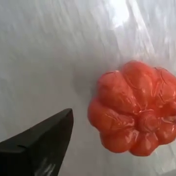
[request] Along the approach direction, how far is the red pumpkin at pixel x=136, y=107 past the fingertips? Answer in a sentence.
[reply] Along the tool axis, the red pumpkin at pixel x=136, y=107 sits beyond the tool tip by 0.4 in.
